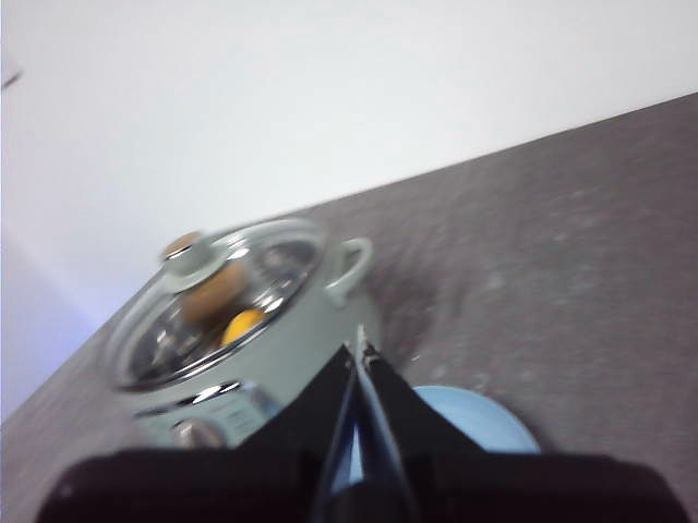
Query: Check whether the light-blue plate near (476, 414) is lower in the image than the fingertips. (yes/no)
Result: Yes.
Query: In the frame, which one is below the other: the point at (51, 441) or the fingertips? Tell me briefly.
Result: The point at (51, 441) appears below the fingertips in the frame.
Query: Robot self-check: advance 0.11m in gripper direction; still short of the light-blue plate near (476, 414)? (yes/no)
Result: Yes.
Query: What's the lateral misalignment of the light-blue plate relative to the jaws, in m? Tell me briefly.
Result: About 0.089m to the right.
